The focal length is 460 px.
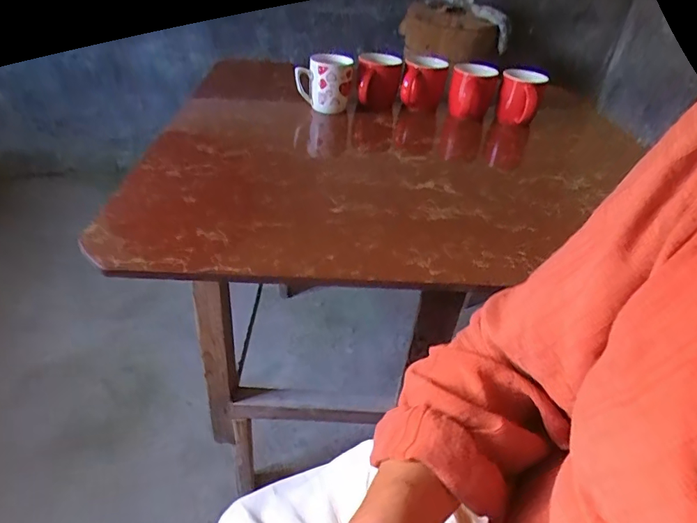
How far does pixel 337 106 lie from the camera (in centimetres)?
81.2

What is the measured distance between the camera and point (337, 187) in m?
0.582

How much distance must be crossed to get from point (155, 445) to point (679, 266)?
984 millimetres

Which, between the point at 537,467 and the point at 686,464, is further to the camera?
the point at 537,467

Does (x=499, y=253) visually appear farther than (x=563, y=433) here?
Yes

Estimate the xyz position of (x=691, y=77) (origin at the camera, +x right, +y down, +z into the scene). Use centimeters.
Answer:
(131.8, -70.8, 178.4)

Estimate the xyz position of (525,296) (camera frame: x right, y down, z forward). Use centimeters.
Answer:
(11.9, 2.3, 31.2)

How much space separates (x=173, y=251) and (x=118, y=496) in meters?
0.640

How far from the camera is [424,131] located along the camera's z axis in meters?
0.855

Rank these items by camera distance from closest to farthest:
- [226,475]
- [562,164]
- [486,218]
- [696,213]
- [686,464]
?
1. [686,464]
2. [696,213]
3. [486,218]
4. [562,164]
5. [226,475]

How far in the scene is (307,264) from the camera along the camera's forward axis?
456 millimetres

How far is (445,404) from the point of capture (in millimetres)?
307

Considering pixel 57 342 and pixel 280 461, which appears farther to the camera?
pixel 57 342

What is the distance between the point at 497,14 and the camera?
1521 mm

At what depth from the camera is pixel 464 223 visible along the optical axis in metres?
0.555

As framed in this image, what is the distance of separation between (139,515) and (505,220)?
806mm

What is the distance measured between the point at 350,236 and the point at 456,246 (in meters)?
0.117

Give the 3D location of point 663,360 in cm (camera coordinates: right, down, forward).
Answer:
(13.1, 4.1, 19.3)

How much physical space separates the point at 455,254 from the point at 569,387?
0.224 metres

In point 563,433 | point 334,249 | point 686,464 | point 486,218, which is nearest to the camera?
point 686,464

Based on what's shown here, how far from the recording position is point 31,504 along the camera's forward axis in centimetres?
80.5

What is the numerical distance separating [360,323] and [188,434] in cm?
49.9

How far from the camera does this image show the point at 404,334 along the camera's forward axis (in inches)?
49.23
